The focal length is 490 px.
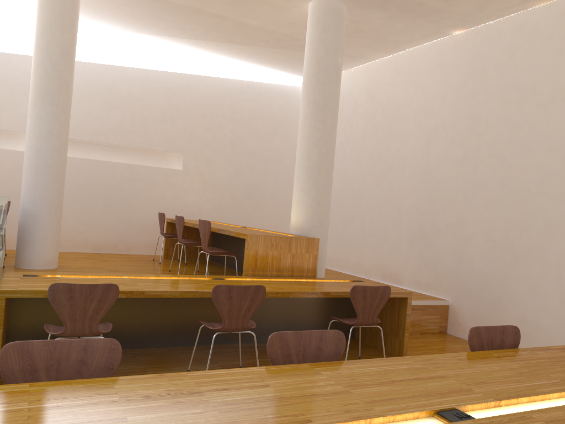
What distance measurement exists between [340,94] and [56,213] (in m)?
4.71

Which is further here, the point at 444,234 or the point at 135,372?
the point at 444,234

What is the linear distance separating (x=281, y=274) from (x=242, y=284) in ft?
2.45

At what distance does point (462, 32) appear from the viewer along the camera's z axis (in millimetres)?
5694

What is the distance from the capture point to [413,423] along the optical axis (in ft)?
4.97

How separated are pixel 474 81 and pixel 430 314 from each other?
2640 mm

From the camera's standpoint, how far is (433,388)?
179 centimetres

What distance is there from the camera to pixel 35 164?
523cm

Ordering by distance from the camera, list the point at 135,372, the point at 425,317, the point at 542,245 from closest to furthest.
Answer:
1. the point at 135,372
2. the point at 542,245
3. the point at 425,317

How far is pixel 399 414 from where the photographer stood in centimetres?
152

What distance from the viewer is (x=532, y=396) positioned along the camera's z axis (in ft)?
5.91

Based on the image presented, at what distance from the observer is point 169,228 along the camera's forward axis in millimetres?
7265

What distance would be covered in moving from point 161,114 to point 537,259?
563 centimetres

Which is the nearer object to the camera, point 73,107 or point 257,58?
point 73,107

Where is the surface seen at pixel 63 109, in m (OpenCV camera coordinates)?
(-2.40, -1.13, 5.36)

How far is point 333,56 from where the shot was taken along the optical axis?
207 inches

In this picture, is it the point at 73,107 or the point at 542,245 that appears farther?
the point at 73,107

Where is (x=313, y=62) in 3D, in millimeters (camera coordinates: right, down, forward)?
(336, -1611, 5281)

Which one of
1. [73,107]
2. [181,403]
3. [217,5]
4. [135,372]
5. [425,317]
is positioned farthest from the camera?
[73,107]

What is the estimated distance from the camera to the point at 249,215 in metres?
8.39

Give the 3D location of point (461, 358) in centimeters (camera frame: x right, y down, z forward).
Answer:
(82, 67, 224)

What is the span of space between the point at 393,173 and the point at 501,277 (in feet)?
7.10

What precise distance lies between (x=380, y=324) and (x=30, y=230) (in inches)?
149
